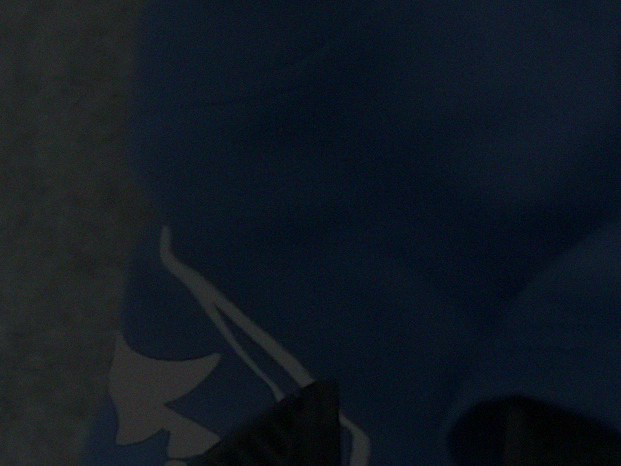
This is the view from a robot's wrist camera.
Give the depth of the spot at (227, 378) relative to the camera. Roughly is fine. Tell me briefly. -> Its depth is about 16 cm.
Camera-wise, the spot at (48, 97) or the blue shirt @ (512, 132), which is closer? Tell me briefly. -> Closer: the blue shirt @ (512, 132)
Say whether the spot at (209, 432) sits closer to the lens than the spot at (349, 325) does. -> no
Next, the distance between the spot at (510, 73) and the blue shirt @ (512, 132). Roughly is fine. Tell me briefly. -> Roughly 1 cm.
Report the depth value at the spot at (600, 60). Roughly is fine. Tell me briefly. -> I'd say 13 cm.
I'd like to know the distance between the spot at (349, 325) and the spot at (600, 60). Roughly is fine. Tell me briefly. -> Close to 7 cm.
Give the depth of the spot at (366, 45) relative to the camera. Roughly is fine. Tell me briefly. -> 13 cm, roughly.
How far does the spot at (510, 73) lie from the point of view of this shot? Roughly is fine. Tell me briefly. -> Roughly 13 cm from the viewpoint.
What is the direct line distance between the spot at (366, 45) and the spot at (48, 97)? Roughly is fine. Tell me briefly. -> 9 cm or so.
